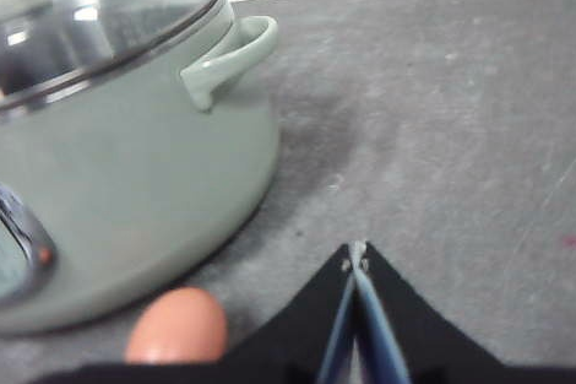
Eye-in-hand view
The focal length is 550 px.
> If the arms must not cross, with one working from the image's left and the other from its right, which object goes to the right arm, the egg at pixel (x=181, y=329) or the lid?
the egg
> Going from the top of the image toward the bottom, which do you get to later: the lid or the egg at pixel (x=181, y=329)?
the egg
> If a printed copy of the photo were rotated by 180 degrees once, where would the pot at pixel (x=119, y=134) be, right or left?
right
> Would it be wrong to deny that the lid is to the right of the egg at pixel (x=181, y=329), from the camera's perspective?
no
> In the picture, is moving to the pot at pixel (x=119, y=134) from the centre a move away from or towards the right edge?
away from
